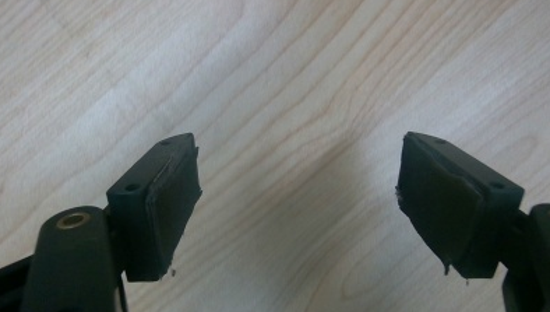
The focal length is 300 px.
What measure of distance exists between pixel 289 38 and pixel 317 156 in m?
0.051

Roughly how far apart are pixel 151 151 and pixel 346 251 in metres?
0.087

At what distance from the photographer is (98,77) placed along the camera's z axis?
131 mm

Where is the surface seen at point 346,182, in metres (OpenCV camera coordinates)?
(0.030, 0.011, 0.128)

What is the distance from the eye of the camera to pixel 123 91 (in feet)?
0.428

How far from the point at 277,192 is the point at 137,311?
0.258ft

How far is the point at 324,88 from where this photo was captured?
0.129 meters

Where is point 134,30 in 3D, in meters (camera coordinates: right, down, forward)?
(-0.060, -0.054, 0.131)

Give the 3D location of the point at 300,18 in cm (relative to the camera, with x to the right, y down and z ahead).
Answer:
(1.1, -5.8, 13.0)

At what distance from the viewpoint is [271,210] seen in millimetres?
128

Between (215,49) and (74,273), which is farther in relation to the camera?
(215,49)

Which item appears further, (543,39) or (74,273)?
(543,39)

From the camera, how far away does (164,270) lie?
3.00 inches

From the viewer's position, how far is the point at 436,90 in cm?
12.8

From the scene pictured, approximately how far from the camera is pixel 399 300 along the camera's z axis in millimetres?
127

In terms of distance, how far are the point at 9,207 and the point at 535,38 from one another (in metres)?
0.237

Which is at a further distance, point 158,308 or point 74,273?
point 158,308

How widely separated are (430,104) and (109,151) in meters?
0.139

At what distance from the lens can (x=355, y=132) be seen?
12.8cm

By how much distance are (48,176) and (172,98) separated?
63 mm

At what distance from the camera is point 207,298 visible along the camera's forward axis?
5.05 inches
